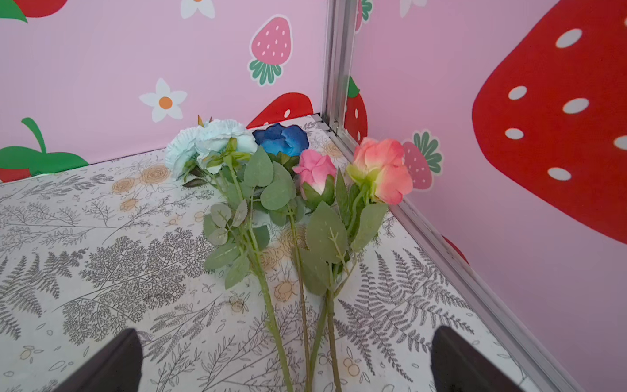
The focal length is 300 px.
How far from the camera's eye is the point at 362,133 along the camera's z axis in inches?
19.96

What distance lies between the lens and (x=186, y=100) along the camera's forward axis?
0.431m

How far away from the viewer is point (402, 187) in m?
0.355

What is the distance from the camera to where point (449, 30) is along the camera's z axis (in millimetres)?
301

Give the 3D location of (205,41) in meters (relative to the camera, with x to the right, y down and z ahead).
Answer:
(-0.152, -0.204, 0.395)

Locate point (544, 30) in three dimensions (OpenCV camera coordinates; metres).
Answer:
(0.169, -0.115, 0.229)

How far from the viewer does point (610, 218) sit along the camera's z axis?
0.230 metres

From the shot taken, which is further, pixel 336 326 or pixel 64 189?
pixel 64 189

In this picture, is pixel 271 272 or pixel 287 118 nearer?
pixel 271 272

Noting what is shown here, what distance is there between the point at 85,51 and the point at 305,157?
0.305 metres

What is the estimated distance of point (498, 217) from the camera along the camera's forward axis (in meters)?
0.314

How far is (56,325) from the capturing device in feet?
0.825

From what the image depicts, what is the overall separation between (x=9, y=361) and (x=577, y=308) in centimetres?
46.5

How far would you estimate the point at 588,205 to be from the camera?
0.240 meters

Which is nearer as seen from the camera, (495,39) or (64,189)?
(495,39)

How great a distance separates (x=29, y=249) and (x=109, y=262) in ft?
0.316

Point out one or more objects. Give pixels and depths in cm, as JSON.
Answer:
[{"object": "fake flowers", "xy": [271, 188], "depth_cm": 32.9}]

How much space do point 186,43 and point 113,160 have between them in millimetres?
203
